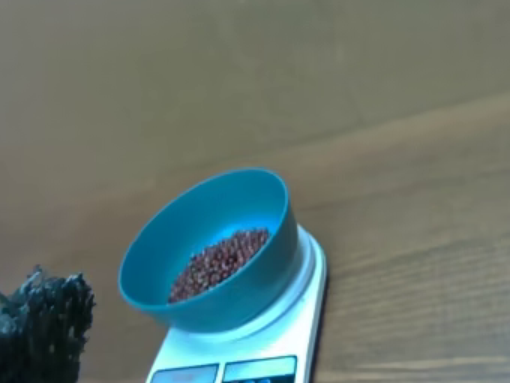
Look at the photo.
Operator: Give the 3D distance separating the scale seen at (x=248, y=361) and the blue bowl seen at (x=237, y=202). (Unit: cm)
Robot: 16.1 centimeters
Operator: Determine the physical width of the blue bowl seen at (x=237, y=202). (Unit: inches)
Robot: 6.1 inches
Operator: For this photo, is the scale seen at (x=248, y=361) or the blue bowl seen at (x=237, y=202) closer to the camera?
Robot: the scale
